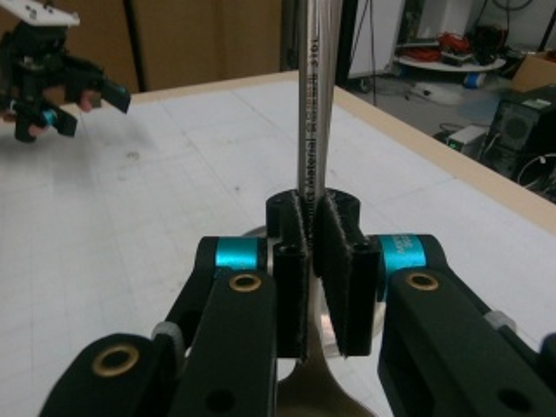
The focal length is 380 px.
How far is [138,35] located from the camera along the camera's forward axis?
1724 millimetres

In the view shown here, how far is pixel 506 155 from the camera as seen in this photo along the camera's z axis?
153.9 cm

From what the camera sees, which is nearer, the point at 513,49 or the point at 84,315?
the point at 84,315

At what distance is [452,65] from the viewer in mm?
2623

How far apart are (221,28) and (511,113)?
53.52 inches

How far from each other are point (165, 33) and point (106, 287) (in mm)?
1751

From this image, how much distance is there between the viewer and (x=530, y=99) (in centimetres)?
149.0

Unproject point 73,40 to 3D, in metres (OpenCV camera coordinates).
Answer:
(-0.910, -0.747, 1.650)

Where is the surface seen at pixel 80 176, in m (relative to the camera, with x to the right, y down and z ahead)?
(-0.231, -0.038, 0.436)

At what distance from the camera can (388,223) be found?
1.238 ft

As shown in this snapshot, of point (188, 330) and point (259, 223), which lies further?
point (259, 223)

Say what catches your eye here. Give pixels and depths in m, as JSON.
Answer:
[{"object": "shaft", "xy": [315, 105], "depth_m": 0.088}]

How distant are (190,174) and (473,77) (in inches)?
108.07

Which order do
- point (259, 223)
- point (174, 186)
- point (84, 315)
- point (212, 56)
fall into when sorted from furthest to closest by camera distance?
point (212, 56), point (174, 186), point (259, 223), point (84, 315)

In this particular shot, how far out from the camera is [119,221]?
37.1 cm

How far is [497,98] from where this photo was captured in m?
2.514

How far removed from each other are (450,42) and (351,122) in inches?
101.54

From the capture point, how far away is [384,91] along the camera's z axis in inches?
101.55
